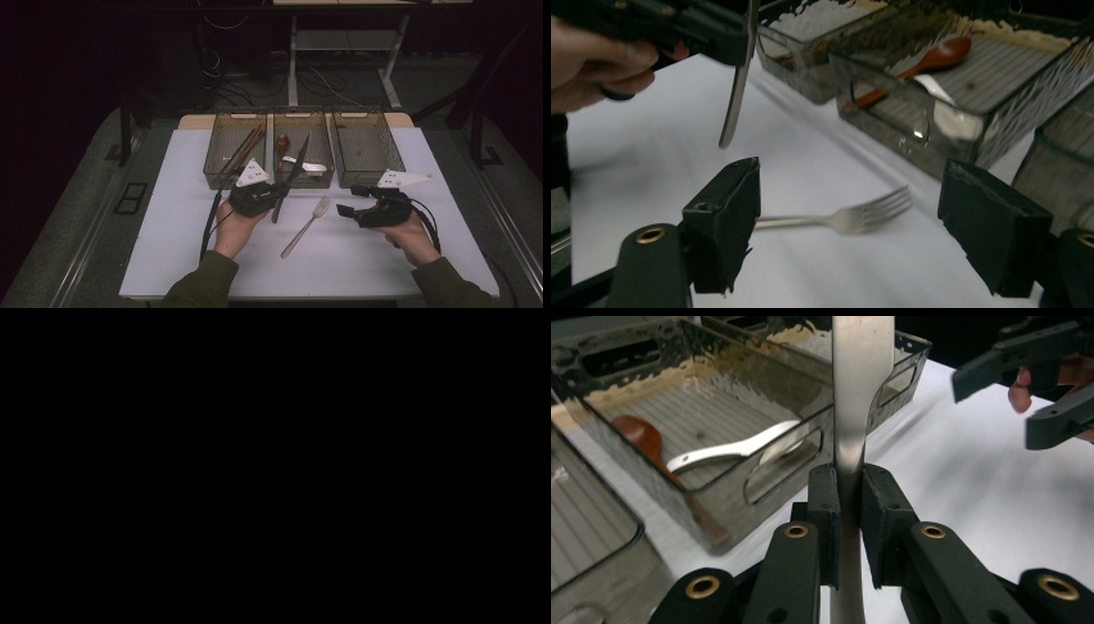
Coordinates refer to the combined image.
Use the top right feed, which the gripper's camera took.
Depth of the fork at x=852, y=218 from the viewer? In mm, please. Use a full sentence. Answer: The distance between the lens and the fork at x=852, y=218 is 211mm.
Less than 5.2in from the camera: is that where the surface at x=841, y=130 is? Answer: no
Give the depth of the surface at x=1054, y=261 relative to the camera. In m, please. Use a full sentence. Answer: The camera sees the surface at x=1054, y=261 at a depth of 0.061m.
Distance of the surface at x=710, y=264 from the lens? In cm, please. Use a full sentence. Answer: Relative to the camera, the surface at x=710, y=264 sits at a depth of 6.2cm.
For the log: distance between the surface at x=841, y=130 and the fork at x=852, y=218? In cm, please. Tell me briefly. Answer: Straight-line distance, the surface at x=841, y=130 to the fork at x=852, y=218: 10.5cm.
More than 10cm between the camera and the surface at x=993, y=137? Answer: yes
